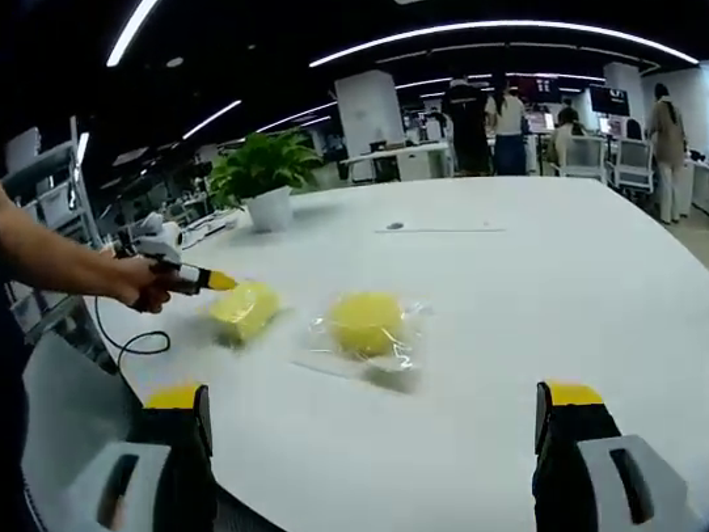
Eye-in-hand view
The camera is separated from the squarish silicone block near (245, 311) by thirty-six centimetres.
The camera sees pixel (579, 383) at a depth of seventeen centimetres.
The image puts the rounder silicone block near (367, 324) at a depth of twenty-eight centimetres.
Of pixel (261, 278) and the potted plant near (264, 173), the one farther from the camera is the potted plant near (264, 173).
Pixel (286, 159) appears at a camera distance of eighty-one centimetres.
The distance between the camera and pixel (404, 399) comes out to twenty-three centimetres.
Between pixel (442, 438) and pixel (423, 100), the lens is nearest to pixel (442, 438).
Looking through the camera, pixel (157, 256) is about thirty-six centimetres away.
